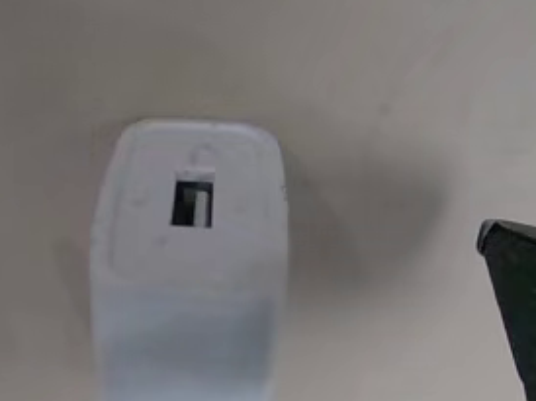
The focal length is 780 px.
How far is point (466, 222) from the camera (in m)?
0.110
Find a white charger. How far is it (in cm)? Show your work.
Position in the image: (188, 341)
Opposite edges: (90, 329), (276, 329)
Size in pixels = 276 - 90 = 186 px
Physical size ≈ 2.2 cm
Depth = focal length × physical size / size in pixels = 780 × 2.2 / 186 = 9.2 cm
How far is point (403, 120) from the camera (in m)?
0.102
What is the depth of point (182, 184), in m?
0.092
